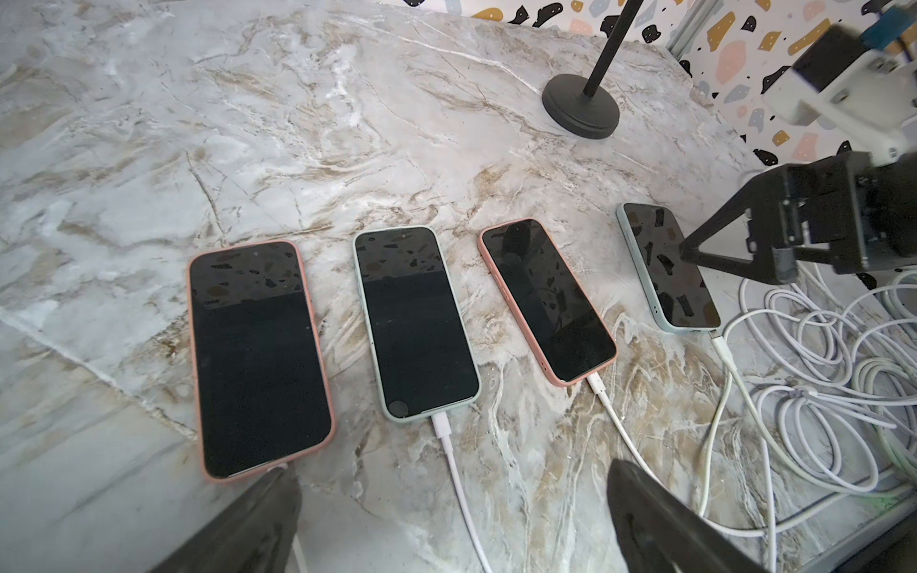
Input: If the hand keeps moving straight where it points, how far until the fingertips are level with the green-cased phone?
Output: about 14.9 cm
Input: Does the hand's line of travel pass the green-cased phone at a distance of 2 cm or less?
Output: nope
